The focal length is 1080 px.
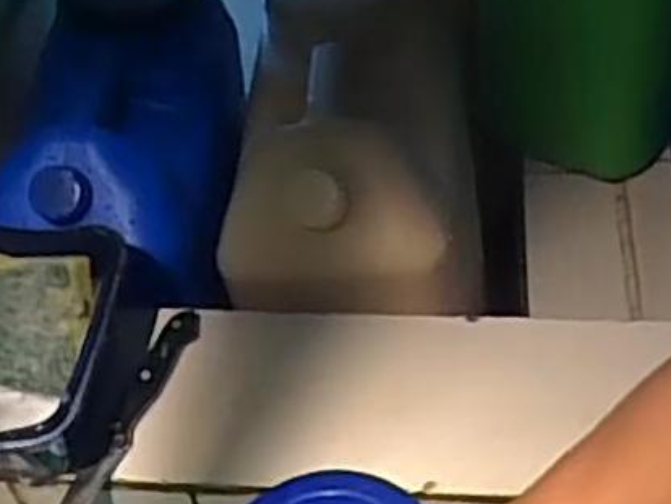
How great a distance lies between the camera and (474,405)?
2.238ft

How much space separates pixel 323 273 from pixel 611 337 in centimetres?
19.8

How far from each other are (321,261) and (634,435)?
34.1 cm

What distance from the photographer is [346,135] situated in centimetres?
76.1

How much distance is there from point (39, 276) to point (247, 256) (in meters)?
0.139

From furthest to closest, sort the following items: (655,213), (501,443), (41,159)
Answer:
(655,213), (41,159), (501,443)

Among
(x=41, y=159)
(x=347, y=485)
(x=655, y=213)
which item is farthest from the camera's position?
(x=655, y=213)

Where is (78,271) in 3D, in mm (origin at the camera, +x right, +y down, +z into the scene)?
(-162, 12, 677)

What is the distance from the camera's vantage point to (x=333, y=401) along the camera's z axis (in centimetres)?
70.1

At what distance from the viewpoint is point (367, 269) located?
0.742 m

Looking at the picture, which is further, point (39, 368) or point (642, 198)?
point (642, 198)

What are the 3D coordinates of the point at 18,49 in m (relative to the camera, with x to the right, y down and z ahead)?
(-0.310, -0.198, 1.052)

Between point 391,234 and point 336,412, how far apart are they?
0.135m

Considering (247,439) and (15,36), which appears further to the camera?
(15,36)

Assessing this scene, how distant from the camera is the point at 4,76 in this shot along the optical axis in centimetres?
103.5

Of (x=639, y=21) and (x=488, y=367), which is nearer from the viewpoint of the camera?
(x=488, y=367)

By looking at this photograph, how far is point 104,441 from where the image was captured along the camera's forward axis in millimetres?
681

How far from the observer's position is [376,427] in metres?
0.680

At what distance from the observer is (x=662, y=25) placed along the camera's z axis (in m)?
1.006

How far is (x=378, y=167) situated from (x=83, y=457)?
0.283m

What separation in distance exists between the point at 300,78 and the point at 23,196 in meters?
0.278

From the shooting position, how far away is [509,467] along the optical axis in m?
0.652

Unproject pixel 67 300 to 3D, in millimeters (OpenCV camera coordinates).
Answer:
(-169, 31, 674)
